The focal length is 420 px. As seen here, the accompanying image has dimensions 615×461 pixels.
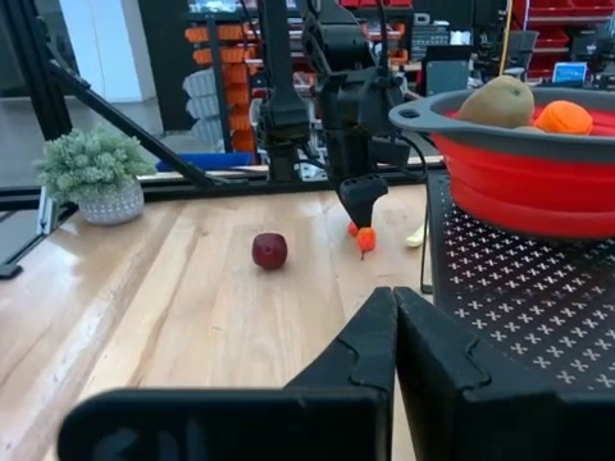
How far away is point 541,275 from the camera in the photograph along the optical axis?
9.24 inches

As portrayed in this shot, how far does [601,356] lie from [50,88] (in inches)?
31.29

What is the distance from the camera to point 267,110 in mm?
713

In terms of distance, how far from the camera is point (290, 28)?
686mm

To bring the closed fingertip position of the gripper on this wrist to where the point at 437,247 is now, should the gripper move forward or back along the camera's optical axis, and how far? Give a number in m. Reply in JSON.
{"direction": "forward", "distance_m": 0.168}

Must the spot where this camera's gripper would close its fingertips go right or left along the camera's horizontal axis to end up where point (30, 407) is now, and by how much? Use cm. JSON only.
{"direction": "left", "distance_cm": 24.8}

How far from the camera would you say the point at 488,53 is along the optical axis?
332.3 cm

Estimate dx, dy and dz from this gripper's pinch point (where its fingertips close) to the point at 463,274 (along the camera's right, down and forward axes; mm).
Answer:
(73, 8, 136)

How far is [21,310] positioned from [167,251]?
0.175 meters

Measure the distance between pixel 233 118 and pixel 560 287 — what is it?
281.2 centimetres

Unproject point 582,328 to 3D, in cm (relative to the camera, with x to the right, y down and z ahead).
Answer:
(13.6, 4.9, 19.1)

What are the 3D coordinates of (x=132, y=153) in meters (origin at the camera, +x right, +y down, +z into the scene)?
(-0.268, -0.120, 0.668)

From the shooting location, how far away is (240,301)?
1.566ft

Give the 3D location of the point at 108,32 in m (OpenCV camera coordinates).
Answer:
(-2.196, -2.202, 4.819)

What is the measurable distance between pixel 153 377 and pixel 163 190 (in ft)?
1.527

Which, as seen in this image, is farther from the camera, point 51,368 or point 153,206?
point 153,206

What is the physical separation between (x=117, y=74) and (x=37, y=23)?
4.925m

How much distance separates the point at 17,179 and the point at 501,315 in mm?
3603

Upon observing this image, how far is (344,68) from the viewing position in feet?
1.645

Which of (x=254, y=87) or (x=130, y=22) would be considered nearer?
(x=254, y=87)

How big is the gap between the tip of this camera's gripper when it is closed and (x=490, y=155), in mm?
174

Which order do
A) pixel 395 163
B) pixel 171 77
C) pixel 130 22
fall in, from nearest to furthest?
pixel 395 163 < pixel 171 77 < pixel 130 22

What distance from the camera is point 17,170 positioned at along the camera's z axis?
3252mm

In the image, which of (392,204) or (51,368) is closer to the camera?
(51,368)

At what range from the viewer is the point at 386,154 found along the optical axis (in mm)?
552

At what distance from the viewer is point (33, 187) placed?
81.8cm

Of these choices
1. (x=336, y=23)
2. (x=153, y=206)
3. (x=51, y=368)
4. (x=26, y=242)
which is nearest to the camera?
(x=51, y=368)
